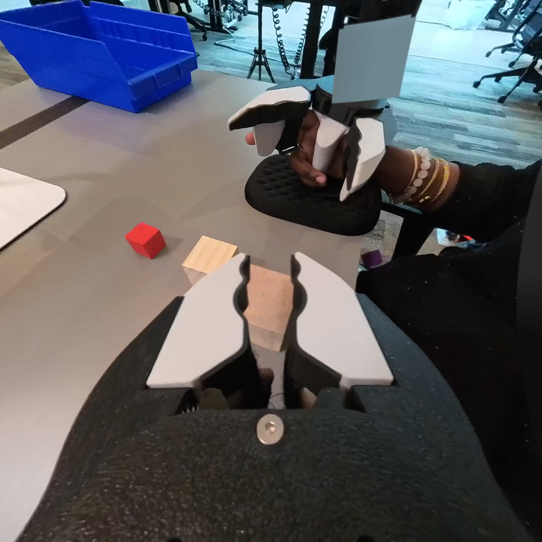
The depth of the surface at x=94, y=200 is 30.3cm.
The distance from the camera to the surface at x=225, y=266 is 11.3cm.
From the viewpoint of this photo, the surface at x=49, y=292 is 22.8cm away.
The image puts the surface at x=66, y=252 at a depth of 25.5cm.
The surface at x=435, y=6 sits 452.9cm from the camera.
